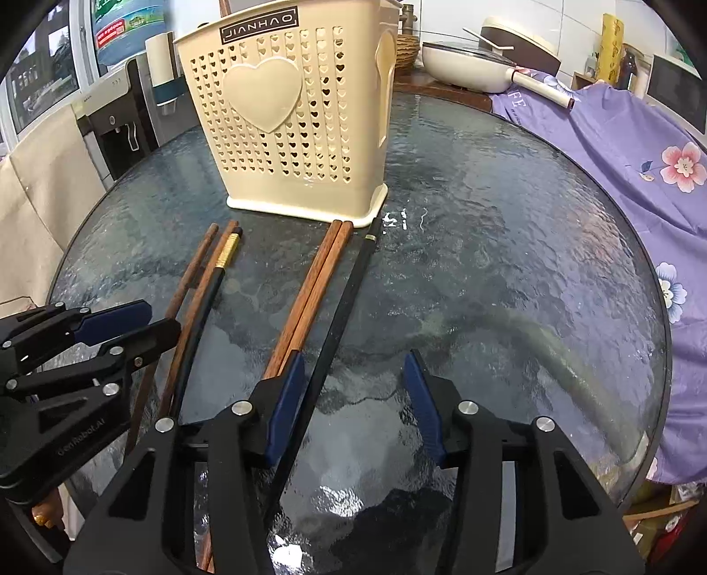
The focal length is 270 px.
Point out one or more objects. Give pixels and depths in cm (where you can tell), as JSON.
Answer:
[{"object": "plain black chopstick", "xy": [340, 305], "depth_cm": 14.8}, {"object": "purple floral cloth", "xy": [619, 146]}]

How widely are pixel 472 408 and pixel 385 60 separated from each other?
168 millimetres

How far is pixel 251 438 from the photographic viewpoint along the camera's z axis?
0.064m

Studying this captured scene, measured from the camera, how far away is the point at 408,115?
367 mm

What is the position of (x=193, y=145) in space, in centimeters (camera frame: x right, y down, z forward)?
(-25.7, -22.5, 34.1)

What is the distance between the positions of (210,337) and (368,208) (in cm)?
13.5

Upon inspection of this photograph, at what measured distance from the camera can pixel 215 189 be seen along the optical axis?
0.789 ft

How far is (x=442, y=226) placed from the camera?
0.194m

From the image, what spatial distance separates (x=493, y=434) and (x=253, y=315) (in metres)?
0.135

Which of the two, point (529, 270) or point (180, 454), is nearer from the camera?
point (180, 454)

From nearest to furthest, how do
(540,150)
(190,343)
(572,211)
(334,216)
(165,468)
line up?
1. (165,468)
2. (190,343)
3. (334,216)
4. (572,211)
5. (540,150)

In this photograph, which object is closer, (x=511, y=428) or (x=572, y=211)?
(x=511, y=428)

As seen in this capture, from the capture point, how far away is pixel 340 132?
13.7cm

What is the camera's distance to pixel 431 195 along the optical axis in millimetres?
220

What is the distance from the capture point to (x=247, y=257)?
179 mm

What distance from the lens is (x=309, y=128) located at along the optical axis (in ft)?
0.458

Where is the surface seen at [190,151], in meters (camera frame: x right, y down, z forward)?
(-0.251, -0.206, 0.326)
